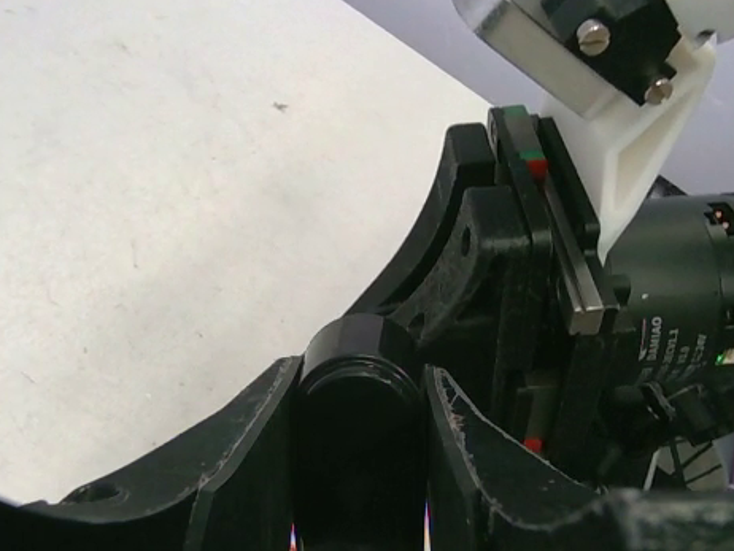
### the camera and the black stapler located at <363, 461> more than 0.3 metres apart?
Nope

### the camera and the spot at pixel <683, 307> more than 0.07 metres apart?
Yep

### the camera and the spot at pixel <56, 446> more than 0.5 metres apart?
Nope

